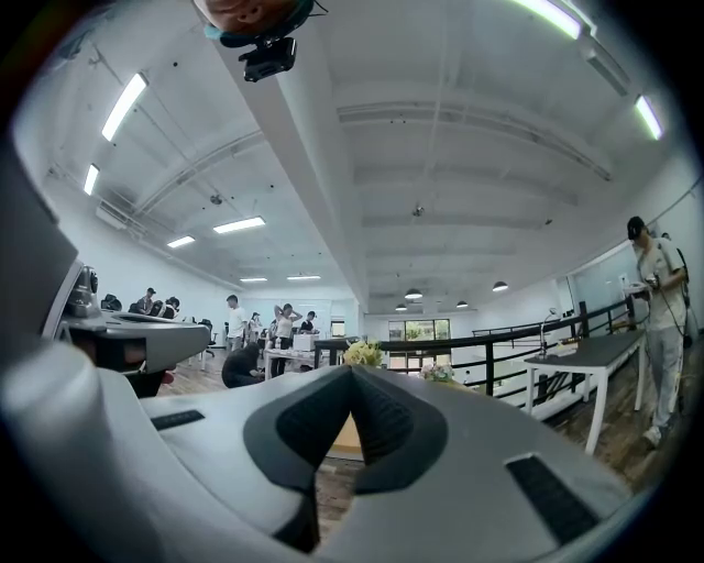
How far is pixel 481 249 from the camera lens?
178.15 inches

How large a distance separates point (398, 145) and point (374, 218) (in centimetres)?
178.1

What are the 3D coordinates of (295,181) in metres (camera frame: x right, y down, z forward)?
(-0.536, -0.961, 1.389)

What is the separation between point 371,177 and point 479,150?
1.900 meters

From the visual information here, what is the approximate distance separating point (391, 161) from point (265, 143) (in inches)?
76.67

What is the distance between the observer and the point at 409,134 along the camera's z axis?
1873 millimetres

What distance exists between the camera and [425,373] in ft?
3.274

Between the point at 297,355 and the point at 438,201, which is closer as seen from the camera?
the point at 297,355

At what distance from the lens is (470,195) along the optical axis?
280.4cm

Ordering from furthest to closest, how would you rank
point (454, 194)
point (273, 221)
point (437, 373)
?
1. point (273, 221)
2. point (454, 194)
3. point (437, 373)

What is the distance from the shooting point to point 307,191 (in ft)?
4.981

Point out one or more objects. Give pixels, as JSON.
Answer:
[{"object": "flowers", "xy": [363, 353]}]

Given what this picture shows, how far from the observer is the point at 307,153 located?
1.121 m

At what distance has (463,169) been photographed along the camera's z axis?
2.291 metres

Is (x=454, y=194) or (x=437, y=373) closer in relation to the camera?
(x=437, y=373)

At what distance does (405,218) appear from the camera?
3704mm

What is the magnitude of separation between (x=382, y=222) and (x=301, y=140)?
9.908ft

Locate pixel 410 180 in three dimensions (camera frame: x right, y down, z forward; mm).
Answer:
(1038, -1809, 2574)
